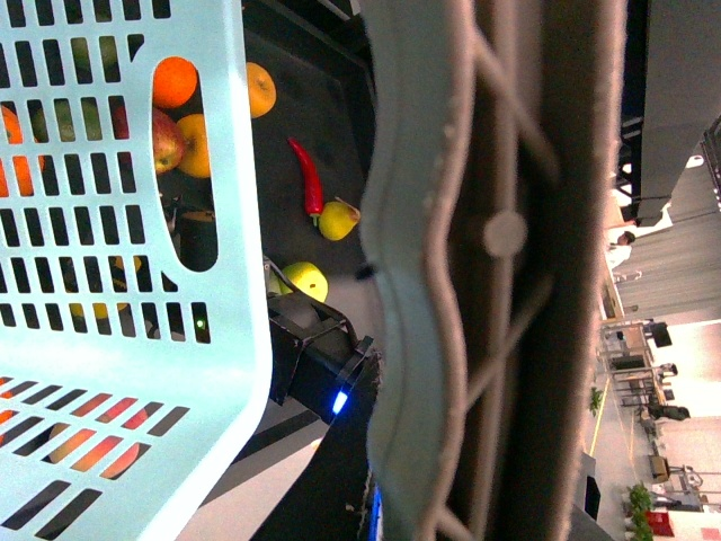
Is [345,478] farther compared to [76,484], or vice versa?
[76,484]

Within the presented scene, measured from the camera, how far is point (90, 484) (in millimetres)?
182

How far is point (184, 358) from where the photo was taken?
0.239 metres

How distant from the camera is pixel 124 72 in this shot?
0.675ft

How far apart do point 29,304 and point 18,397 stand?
0.062 metres

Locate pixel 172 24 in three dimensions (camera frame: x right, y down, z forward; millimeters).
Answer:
(-83, -111, 197)

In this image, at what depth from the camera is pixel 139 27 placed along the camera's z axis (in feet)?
0.668

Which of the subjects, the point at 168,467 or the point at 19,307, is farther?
the point at 19,307

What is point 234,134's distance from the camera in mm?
217

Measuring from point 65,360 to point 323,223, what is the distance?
1.858 ft

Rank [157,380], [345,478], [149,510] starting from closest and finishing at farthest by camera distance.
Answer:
[345,478]
[149,510]
[157,380]

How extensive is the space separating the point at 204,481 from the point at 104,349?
0.102m

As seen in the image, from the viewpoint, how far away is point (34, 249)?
23.4 cm

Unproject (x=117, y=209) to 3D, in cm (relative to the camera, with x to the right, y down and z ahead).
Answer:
(-12.0, -3.3, 22.2)

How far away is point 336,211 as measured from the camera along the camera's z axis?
0.787 metres

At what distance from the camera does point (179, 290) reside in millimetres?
232

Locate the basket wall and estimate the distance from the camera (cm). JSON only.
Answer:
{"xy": [242, 169], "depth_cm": 22.0}

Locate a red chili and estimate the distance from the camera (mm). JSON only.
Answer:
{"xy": [310, 186], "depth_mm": 780}

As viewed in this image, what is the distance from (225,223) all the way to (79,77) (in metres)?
0.094
